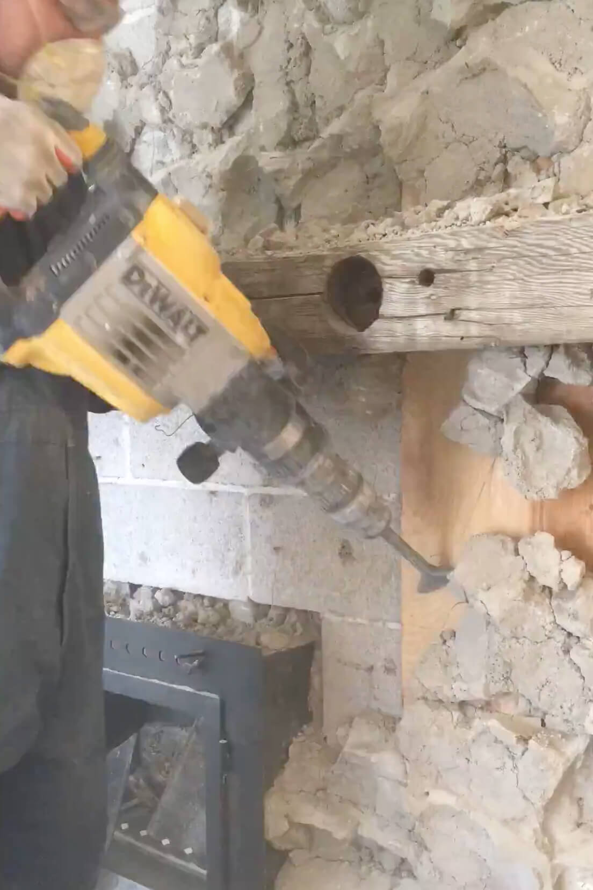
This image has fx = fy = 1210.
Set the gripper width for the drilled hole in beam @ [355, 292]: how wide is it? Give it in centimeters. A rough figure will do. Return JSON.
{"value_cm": 12}
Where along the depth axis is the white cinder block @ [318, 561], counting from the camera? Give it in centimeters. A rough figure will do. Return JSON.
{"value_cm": 275}
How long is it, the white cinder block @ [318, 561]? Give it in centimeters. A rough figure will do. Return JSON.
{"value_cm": 38}
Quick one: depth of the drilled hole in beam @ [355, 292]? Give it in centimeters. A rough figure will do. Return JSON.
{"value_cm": 245}
